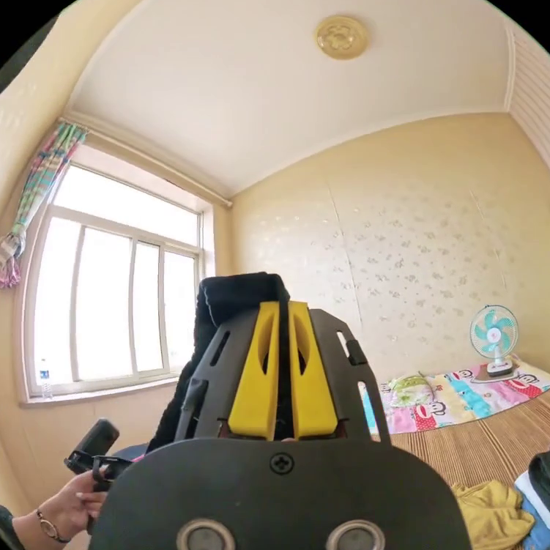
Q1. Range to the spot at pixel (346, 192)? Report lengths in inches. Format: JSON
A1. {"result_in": 90.3}

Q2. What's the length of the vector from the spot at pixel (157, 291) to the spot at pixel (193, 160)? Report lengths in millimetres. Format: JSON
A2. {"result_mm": 1778}

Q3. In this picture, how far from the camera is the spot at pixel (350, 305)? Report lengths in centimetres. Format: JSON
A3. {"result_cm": 212.8}

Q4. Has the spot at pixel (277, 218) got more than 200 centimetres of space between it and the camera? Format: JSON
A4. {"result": true}

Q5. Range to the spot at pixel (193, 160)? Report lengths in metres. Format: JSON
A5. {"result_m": 2.478}

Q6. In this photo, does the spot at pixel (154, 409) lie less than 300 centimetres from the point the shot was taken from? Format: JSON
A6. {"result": true}

